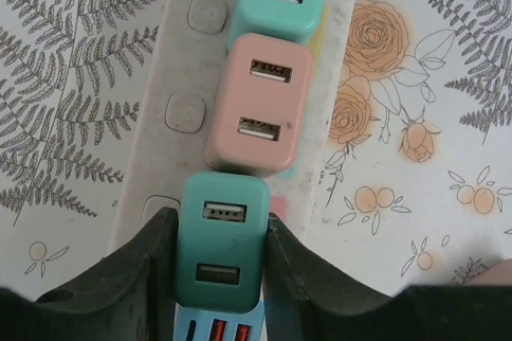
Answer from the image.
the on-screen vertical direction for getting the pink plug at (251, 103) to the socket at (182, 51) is up
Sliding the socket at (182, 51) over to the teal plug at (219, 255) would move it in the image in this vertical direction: down.
